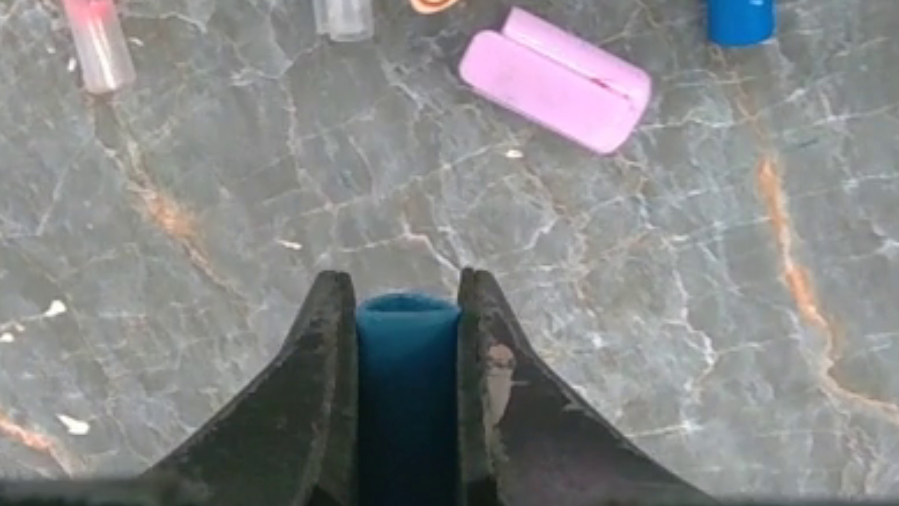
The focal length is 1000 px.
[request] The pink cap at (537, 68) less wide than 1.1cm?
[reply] no
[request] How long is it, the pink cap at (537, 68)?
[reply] 4.3cm
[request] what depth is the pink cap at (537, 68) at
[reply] 23.6cm
